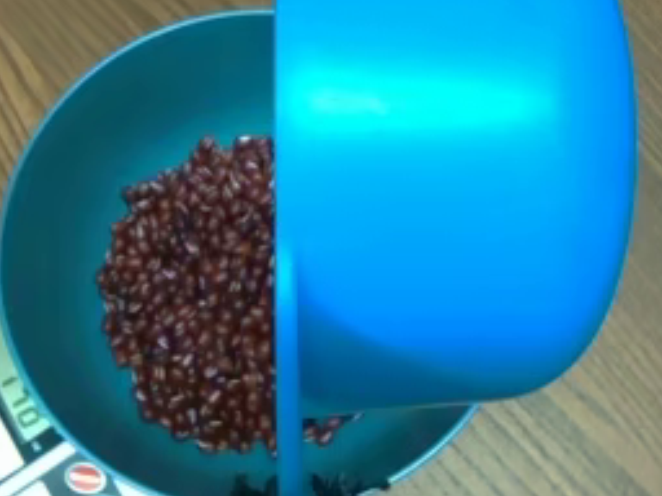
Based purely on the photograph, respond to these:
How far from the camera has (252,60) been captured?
30.8 centimetres

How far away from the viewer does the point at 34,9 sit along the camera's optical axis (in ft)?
1.31

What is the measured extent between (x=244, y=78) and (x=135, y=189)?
0.06m

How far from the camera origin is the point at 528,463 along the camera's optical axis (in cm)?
35.2

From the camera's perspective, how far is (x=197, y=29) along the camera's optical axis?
28.8 cm

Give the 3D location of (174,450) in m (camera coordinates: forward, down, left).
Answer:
(0.293, 0.071, 0.055)

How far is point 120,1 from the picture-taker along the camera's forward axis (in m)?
0.41

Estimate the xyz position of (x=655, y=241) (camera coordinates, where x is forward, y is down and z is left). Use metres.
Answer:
(0.386, -0.003, -0.149)

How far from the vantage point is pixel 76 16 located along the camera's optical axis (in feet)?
1.31

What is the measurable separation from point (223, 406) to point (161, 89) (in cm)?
11.8

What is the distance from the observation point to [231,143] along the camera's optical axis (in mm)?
337

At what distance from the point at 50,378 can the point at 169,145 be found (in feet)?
0.35

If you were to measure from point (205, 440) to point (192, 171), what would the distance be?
0.10 metres

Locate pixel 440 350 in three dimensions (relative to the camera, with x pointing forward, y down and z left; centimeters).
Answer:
(8.6, 1.0, -1.1)

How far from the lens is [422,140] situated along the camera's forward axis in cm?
7.8

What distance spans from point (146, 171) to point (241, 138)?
1.58 inches

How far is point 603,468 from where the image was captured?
353mm
